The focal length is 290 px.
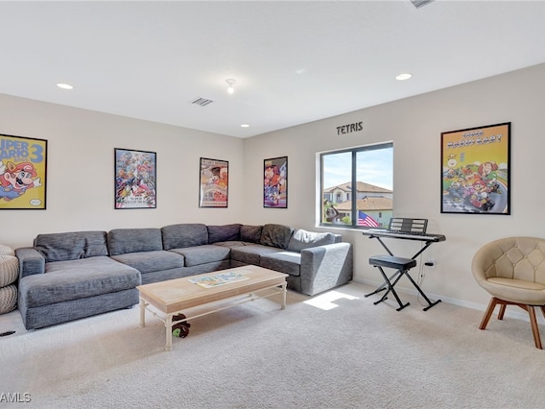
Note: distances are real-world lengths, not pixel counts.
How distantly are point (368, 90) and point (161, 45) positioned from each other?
2.44 metres

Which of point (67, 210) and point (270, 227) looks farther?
point (270, 227)

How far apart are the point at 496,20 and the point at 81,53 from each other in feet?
11.6

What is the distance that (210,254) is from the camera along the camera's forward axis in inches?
185

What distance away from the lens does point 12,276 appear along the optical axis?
10.6 ft

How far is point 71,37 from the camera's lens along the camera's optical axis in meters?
2.47

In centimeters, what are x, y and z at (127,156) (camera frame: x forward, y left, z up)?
(478, 237, 79)

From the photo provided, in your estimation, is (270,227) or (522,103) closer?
(522,103)

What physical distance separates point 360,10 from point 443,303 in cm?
335

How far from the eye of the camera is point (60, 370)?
7.14ft

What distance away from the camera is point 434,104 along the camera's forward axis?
3733 millimetres

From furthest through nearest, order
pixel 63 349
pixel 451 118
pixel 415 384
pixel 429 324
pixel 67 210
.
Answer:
pixel 67 210 → pixel 451 118 → pixel 429 324 → pixel 63 349 → pixel 415 384

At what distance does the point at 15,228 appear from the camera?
3852 millimetres

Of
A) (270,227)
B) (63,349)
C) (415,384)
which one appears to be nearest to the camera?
(415,384)

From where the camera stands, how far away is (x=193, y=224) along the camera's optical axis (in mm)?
5451

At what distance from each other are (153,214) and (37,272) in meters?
2.06

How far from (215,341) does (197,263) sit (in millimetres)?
1978

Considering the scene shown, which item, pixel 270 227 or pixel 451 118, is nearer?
pixel 451 118

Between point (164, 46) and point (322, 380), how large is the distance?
9.91 feet

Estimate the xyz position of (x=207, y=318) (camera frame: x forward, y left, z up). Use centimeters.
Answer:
(317, 70, -123)

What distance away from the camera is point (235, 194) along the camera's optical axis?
20.9ft

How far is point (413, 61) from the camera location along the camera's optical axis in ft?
9.58

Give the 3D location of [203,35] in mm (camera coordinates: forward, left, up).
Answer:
(2438, 572, 1407)
